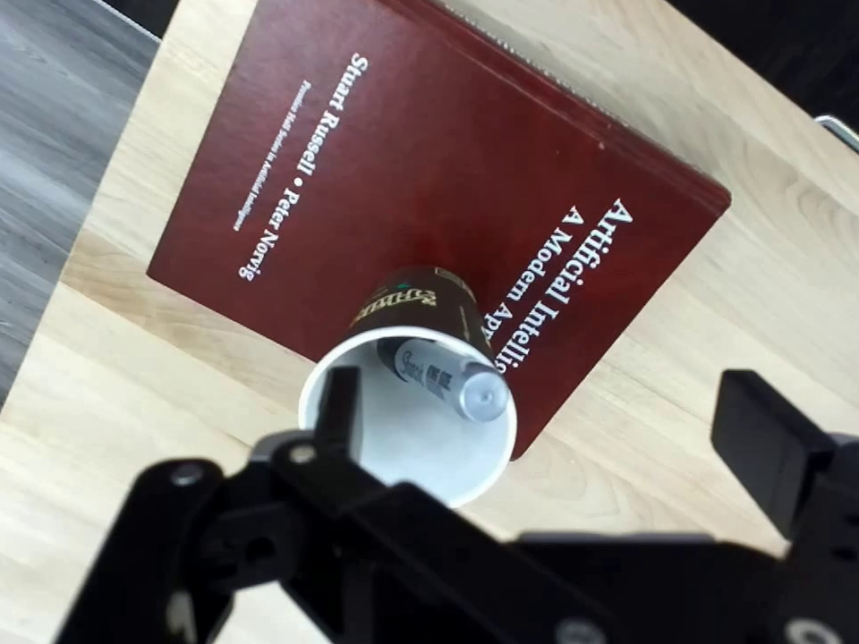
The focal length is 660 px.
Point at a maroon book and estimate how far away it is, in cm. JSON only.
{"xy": [378, 179], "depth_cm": 33.2}
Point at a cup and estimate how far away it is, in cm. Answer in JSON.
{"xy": [422, 304], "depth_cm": 28.0}
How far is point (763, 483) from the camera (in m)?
0.138
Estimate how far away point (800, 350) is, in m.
0.399
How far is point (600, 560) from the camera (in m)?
0.092
